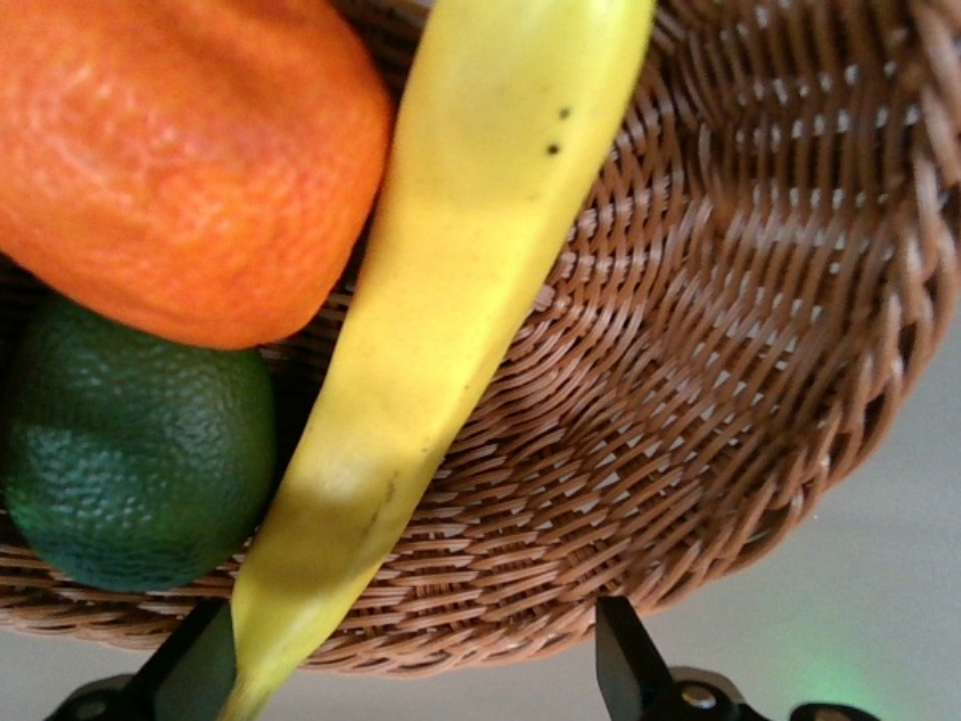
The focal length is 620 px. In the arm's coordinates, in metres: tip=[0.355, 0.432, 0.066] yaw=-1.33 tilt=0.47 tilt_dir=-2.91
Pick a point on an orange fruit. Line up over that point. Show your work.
Orange fruit: at (167, 159)
Where the gripper would land: (421, 499)
Error right in the image ≈ -0.031 m
Error up in the image ≈ 0.119 m
Image right, in the arm's axes = (cos(yaw), sin(yaw)) = (cos(-1.33), sin(-1.33)) = (0.238, -0.971)
Image up, in the arm's axes = (-sin(yaw), cos(yaw)) = (0.971, 0.238)
Move = error right × image right + error up × image up = -0.031 × (0.238, -0.971) + 0.119 × (0.971, 0.238) = (0.108, 0.058) m
Target = tip + move = (0.355, 0.432) + (0.108, 0.058) = (0.463, 0.490) m
Distance to move = √(0.108² + 0.058²) = 0.123 m
Lined up to begin with (within 0.02 m)? 0.123 ≥ 0.02, so no
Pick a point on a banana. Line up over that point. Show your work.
Banana: at (438, 352)
Where the gripper would land: (421, 499)
Error right in the image ≈ 0.007 m
Error up in the image ≈ 0.071 m
Image right, in the arm's axes = (cos(yaw), sin(yaw)) = (cos(-1.33), sin(-1.33)) = (0.238, -0.971)
Image up, in the arm's axes = (-sin(yaw), cos(yaw)) = (0.971, 0.238)
Move = error right × image right + error up × image up = 0.007 × (0.238, -0.971) + 0.071 × (0.971, 0.238) = (0.071, 0.010) m
Target = tip + move = (0.355, 0.432) + (0.071, 0.010) = (0.426, 0.442) m
Distance to move = √(0.071² + 0.010²) = 0.072 m
Lined up to begin with (within 0.02 m)? 0.072 ≥ 0.02, so no
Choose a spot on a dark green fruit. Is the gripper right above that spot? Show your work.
Dark green fruit: at (136, 454)
Where the gripper would land: (421, 499)
Error right in the image ≈ -0.057 m
Error up in the image ≈ 0.056 m
Image right, in the arm's axes = (cos(yaw), sin(yaw)) = (cos(-1.33), sin(-1.33)) = (0.238, -0.971)
Image up, in the arm's axes = (-sin(yaw), cos(yaw)) = (0.971, 0.238)
Move = error right × image right + error up × image up = -0.057 × (0.238, -0.971) + 0.056 × (0.971, 0.238) = (0.041, 0.069) m
Target = tip + move = (0.355, 0.432) + (0.041, 0.069) = (0.396, 0.501) m
Distance to move = √(0.041² + 0.069²) = 0.080 m
Lined up (within 0.02 m)? 0.080 ≥ 0.02, so no
